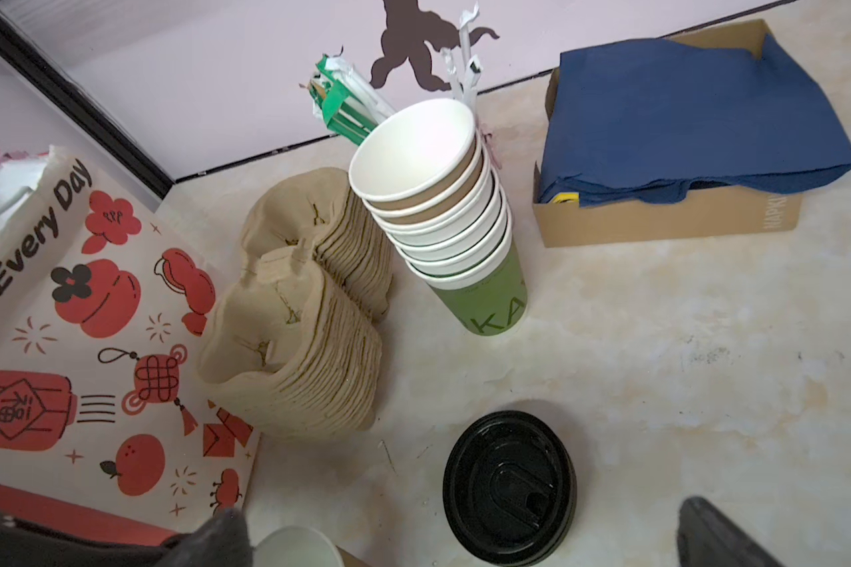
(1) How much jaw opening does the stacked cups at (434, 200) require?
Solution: Around 8.3 cm across.
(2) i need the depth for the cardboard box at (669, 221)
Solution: Somewhere near 37.8 cm.
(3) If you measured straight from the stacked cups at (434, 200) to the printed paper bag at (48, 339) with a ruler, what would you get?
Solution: 27.3 cm
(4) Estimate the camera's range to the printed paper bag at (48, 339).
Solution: Roughly 29.8 cm.
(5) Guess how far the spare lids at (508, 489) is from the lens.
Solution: It's about 31.3 cm away.
